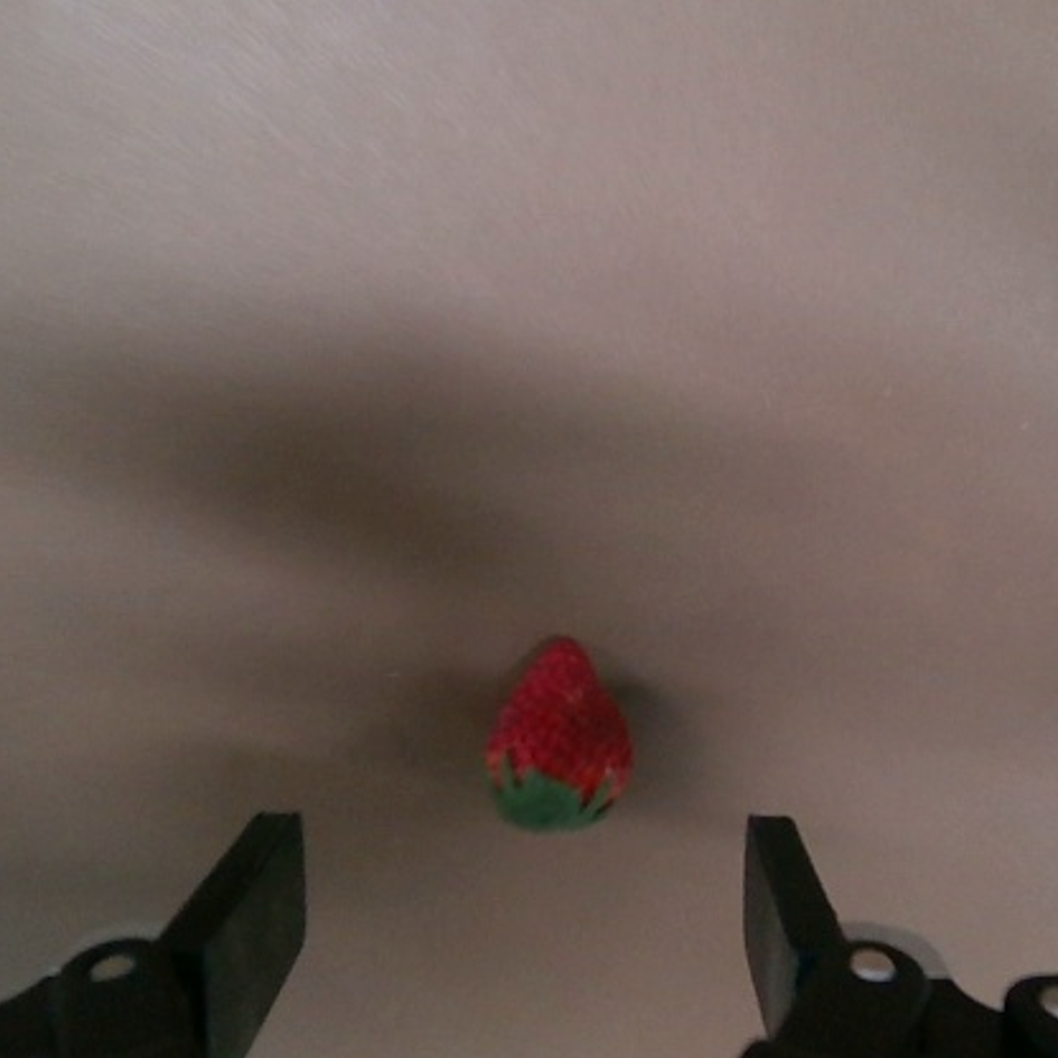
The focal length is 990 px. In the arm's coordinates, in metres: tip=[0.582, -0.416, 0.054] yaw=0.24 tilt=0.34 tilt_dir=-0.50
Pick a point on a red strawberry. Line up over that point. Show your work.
Red strawberry: pixel (558, 746)
Spot straight below the gripper: (473, 697)
Gap right in the picture ≈ 0.014 m
Gap up in the picture ≈ -0.001 m
Picture right, in the arm's axes = (cos(yaw), sin(yaw)) = (cos(0.24), sin(0.24)) = (0.971, 0.238)
Picture up, in the arm's axes = (-sin(yaw), cos(yaw)) = (-0.238, 0.971)
Move = gap right × picture right + gap up × picture up = 0.014 × (0.971, 0.238) + (-0.001) × (-0.238, 0.971) = (0.014, 0.002) m
Target = tip + move = (0.582, -0.416) + (0.014, 0.002) = (0.596, -0.414) m
Length of the move = √(0.014² + 0.002²) = 0.014 m
Lined up already (within 0.02 m)? 0.014 < 0.02, so yes
